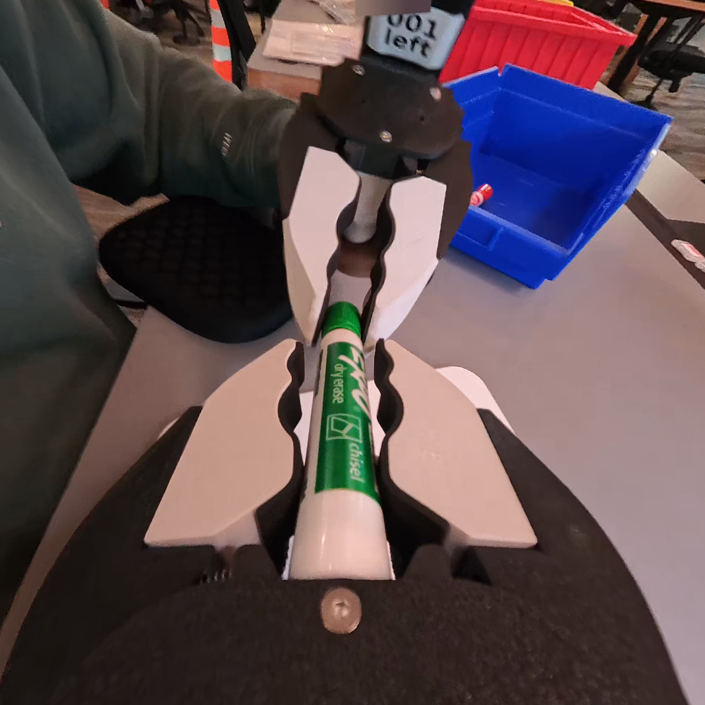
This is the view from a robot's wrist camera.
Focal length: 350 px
Q1. How far does pixel (92, 514) lie from the point of view of this shot? Reply in plain English.
A1. The distance from the camera to pixel (92, 514) is 64 mm.

Q2. I'd like the distance from the camera to the green marker at (341, 454). Reply in plain English.
A2. In this image, the depth of the green marker at (341, 454) is roughly 75 mm.

Q3. Give the depth of pixel (638, 475) relative to the camera. Reply in plain English.
A3. The range from the camera to pixel (638, 475) is 238 mm.

